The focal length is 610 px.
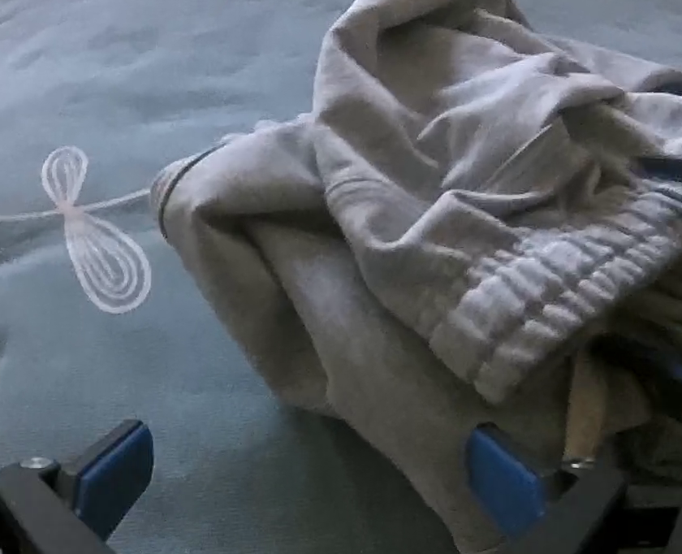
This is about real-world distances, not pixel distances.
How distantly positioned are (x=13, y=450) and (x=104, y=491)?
0.113 metres

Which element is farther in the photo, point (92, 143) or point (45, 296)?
point (92, 143)

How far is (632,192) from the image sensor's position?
0.185 metres

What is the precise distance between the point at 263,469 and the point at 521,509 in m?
0.104

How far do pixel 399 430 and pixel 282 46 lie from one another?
0.323 m

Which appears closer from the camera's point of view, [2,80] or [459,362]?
[459,362]

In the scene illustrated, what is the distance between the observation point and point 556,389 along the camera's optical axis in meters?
0.163

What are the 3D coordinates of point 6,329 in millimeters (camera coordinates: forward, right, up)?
(230, -142, -22)

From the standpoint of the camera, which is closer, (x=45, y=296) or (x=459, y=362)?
(x=459, y=362)

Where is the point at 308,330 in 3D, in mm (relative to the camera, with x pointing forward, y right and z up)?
(182, -10, -16)

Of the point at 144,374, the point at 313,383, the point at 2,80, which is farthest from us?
the point at 2,80

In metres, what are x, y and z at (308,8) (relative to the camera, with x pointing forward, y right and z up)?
(0.461, -0.025, 0.218)

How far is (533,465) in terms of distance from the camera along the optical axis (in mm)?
115

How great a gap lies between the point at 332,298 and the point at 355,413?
34 millimetres

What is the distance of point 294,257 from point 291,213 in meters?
0.016

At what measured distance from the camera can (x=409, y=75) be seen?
0.814ft

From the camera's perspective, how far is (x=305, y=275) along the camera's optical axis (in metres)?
0.186

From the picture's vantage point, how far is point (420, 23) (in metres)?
0.282

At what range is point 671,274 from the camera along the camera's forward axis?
16.9cm

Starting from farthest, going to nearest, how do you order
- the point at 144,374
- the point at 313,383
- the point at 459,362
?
the point at 144,374
the point at 313,383
the point at 459,362

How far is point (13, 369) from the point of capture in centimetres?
21.6

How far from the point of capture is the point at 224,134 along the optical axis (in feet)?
1.069

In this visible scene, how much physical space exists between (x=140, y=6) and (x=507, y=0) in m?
0.334
